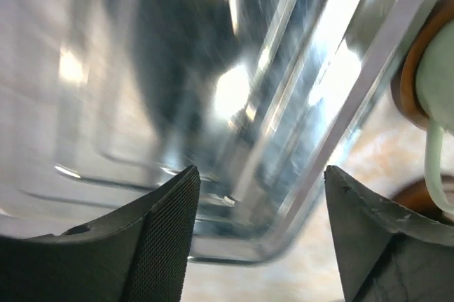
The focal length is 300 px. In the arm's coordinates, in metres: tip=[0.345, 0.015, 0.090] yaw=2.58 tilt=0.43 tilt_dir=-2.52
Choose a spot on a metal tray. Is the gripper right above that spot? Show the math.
Metal tray: at (289, 134)
Spot straight below the gripper: (245, 116)
Error right in the image ≈ 0.033 m
Error up in the image ≈ -0.019 m
Image right, in the arm's axes = (cos(yaw), sin(yaw)) = (cos(2.58), sin(2.58)) = (-0.846, 0.533)
Image up, in the arm's axes = (-sin(yaw), cos(yaw)) = (-0.533, -0.846)
Move = error right × image right + error up × image up = 0.033 × (-0.846, 0.533) + (-0.019) × (-0.533, -0.846) = (-0.018, 0.034) m
Target = tip + move = (0.345, 0.015) + (-0.018, 0.034) = (0.327, 0.049) m
Distance to move = √((-0.018)² + 0.034²) = 0.038 m
Lined up (within 0.02 m)? 0.038 ≥ 0.02, so no
